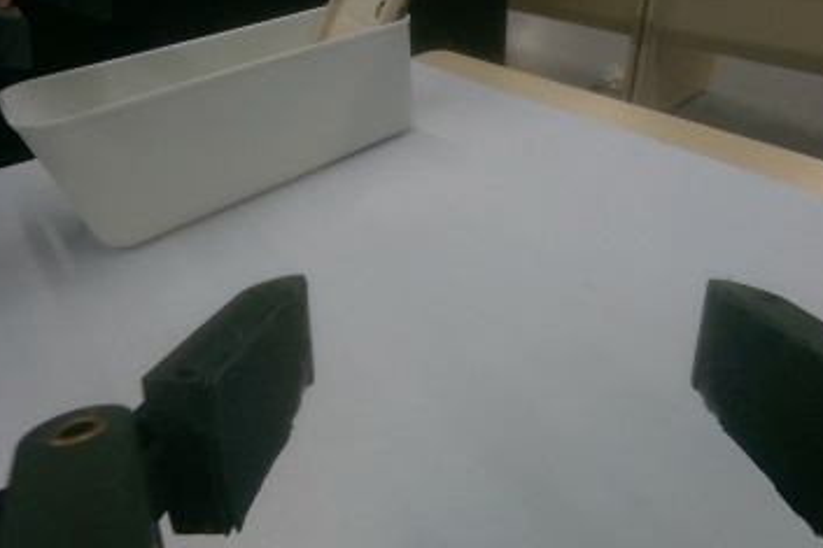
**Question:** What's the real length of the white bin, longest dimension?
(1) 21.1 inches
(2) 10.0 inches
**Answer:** (2)

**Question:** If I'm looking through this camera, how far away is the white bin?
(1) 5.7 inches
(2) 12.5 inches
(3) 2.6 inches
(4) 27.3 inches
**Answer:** (2)

